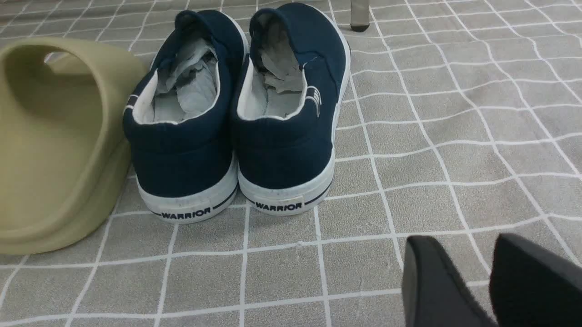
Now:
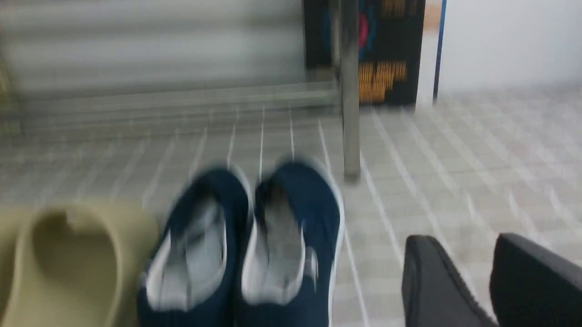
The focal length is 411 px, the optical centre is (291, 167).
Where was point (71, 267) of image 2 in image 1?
[51, 101]
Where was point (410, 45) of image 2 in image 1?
out of view
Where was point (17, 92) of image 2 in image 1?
out of view
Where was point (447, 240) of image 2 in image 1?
[461, 88]
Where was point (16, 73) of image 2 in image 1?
out of view
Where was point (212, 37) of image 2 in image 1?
out of view
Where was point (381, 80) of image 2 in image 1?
out of view
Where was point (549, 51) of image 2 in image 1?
out of view
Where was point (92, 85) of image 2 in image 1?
out of view
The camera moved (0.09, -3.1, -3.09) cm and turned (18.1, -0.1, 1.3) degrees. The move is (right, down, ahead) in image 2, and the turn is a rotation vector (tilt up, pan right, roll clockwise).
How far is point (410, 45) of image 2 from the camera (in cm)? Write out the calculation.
Same point in image 1: out of view, so can't triangulate
Estimated depth ≈ 76.7 cm
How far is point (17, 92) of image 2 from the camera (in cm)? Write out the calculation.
Same point in image 1: out of view, so can't triangulate
Estimated depth ≈ 84.7 cm
